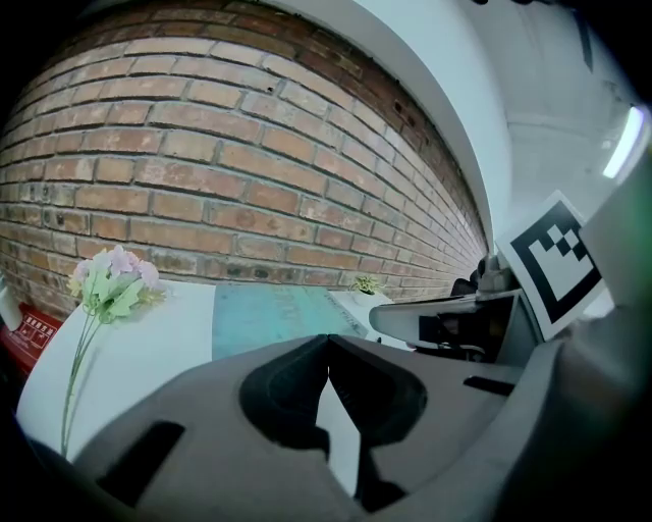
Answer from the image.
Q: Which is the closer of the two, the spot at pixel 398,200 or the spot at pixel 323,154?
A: The spot at pixel 323,154.
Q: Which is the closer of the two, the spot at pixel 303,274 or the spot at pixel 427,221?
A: The spot at pixel 303,274.
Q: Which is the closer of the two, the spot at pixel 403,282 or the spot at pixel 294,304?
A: The spot at pixel 294,304.
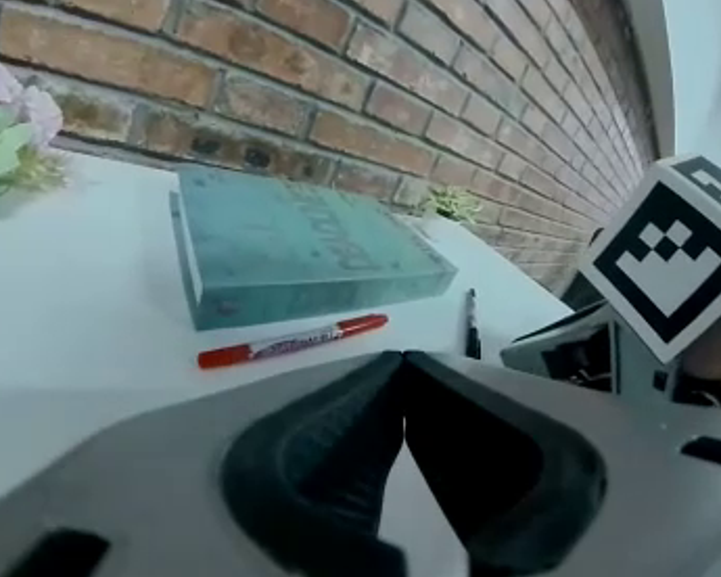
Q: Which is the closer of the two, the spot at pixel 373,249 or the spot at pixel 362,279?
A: The spot at pixel 362,279.
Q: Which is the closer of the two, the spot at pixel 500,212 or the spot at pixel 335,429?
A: The spot at pixel 335,429.
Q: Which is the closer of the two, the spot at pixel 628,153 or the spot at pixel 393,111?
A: The spot at pixel 393,111.
